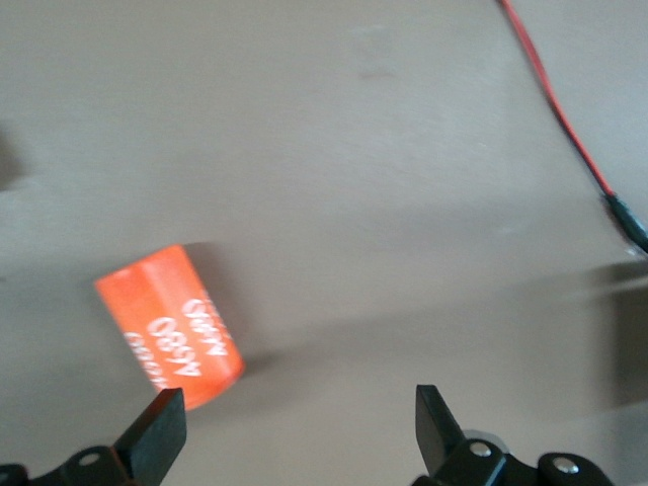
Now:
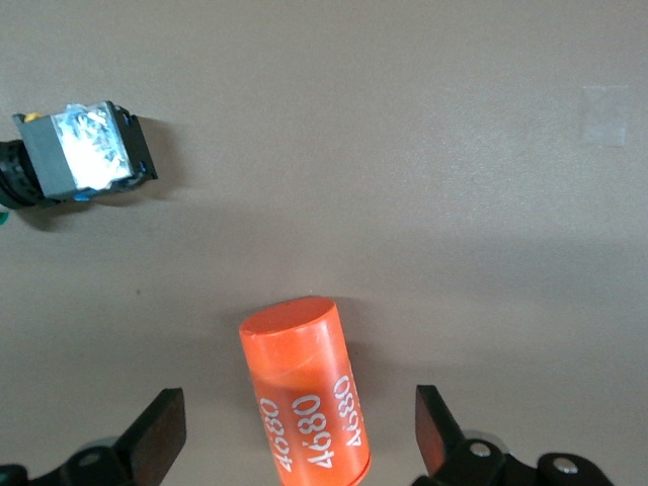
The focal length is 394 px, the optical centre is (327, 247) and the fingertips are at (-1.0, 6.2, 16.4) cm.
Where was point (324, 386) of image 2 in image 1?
[171, 308]
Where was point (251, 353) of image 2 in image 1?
[105, 297]
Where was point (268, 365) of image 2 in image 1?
[120, 302]
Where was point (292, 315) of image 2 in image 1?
[138, 261]
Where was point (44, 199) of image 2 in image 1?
out of view
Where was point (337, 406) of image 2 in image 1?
[190, 323]
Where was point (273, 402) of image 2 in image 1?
[133, 332]
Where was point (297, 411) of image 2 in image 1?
[153, 333]
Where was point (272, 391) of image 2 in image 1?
[129, 323]
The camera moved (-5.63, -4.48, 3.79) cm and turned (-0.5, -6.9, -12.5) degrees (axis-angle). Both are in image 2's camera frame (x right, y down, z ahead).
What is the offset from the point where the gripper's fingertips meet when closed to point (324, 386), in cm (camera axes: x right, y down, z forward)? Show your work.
Match in image 1: (171, 308)
Lens distortion: small
Corrected for the turn = (171, 308) rotated by (0.5, 6.9, 12.5) degrees = (215, 273)
Parallax in y = 273 − 386 = -113 px
Pixels from centre = 273 − 247 = 26 px
Depth = (focal length × move down − pixels from centre × move ahead) ÷ parallax = (394 × (-4.48) − 26 × 3.79) ÷ (-113) = (-1765.12 − 98.54) ÷ (-113) = -1863.66 ÷ (-113) = 16.5 cm
Right of the camera = (x − centre x) × depth ÷ focal length = (324 − 327) × 16.5 ÷ 394 = -0.1 cm
Down from the camera = (y − centre y) × depth ÷ focal length = (386 − 247) × 16.5 ÷ 394 = 5.8 cm
Offset = (right, down, depth) − fingertips = (-0.1, 5.8, 16.5) − (-1.0, 6.2, 16.4) = (0.9, -0.4, 0.1) cm
Between the fingers? yes
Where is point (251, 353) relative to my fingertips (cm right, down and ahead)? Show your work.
Match in image 1: (105, 297)
Lens distortion: small
Corrected for the turn = (105, 297) rotated by (0.5, 6.9, 12.5) degrees = (159, 249)
Parallax in y = 249 − 353 = -104 px
Pixels from centre = 249 − 247 = 2 px
Depth = (focal length × move down − pixels from centre × move ahead) ÷ parallax = (394 × (-4.48) − 2 × 3.79) ÷ (-104) = (-1765.12 − 7.58) ÷ (-104) = -1772.7 ÷ (-104) = 17.0 cm
Right of the camera = (x − centre x) × depth ÷ focal length = (251 − 327) × 17.0 ÷ 394 = -3.3 cm
Down from the camera = (y − centre y) × depth ÷ focal length = (353 − 247) × 17.0 ÷ 394 = 4.6 cm
Offset = (right, down, depth) − fingertips = (-3.3, 4.6, 17.0) − (-1.0, 6.2, 16.4) = (-2.3, -1.6, 0.6) cm
Between the fingers? maybe
